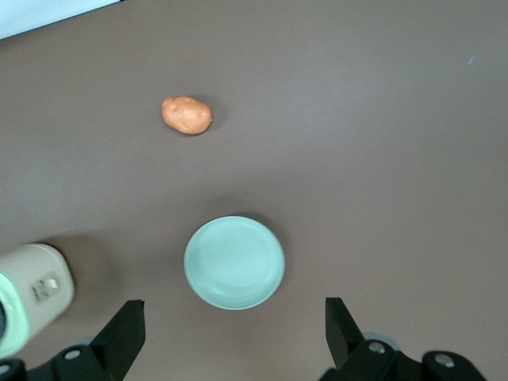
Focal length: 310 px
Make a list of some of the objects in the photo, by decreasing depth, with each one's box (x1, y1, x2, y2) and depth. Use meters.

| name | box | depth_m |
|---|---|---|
| turquoise plate | [184, 216, 285, 310] | 0.637 |
| brown potato | [162, 96, 212, 135] | 0.549 |
| white cylindrical device | [0, 244, 75, 358] | 0.546 |

